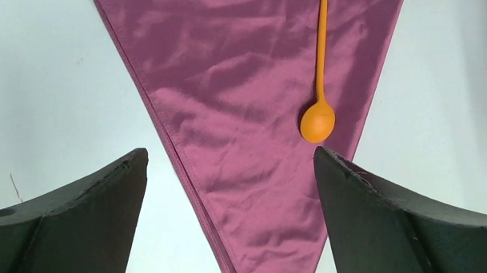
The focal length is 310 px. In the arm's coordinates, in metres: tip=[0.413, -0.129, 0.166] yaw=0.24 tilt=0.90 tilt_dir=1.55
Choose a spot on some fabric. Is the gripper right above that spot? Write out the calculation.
Fabric: at (209, 5)
Spot straight below the gripper: (182, 134)
Gap right in the picture ≈ 0.027 m
Gap up in the picture ≈ 0.122 m
Picture right, in the arm's axes = (cos(yaw), sin(yaw)) = (cos(0.24), sin(0.24)) = (0.971, 0.238)
Picture up, in the arm's axes = (-sin(yaw), cos(yaw)) = (-0.238, 0.971)
Move = gap right × picture right + gap up × picture up = 0.027 × (0.971, 0.238) + 0.122 × (-0.238, 0.971) = (-0.003, 0.125) m
New position = tip + move = (0.413, -0.129) + (-0.003, 0.125) = (0.410, -0.004) m
Distance to move = √((-0.003)² + 0.125²) = 0.125 m
Lined up (within 0.02 m)? 0.125 ≥ 0.02, so no
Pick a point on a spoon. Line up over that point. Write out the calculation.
Spoon: at (319, 119)
Spot straight below the gripper: (182, 134)
Gap right in the picture ≈ 0.143 m
Gap up in the picture ≈ 0.012 m
Picture right, in the arm's axes = (cos(yaw), sin(yaw)) = (cos(0.24), sin(0.24)) = (0.971, 0.238)
Picture up, in the arm's axes = (-sin(yaw), cos(yaw)) = (-0.238, 0.971)
Move = gap right × picture right + gap up × picture up = 0.143 × (0.971, 0.238) + 0.012 × (-0.238, 0.971) = (0.136, 0.046) m
New position = tip + move = (0.413, -0.129) + (0.136, 0.046) = (0.549, -0.083) m
Distance to move = √(0.136² + 0.046²) = 0.144 m
Lined up before moving (within 0.02 m)? 0.144 ≥ 0.02, so no
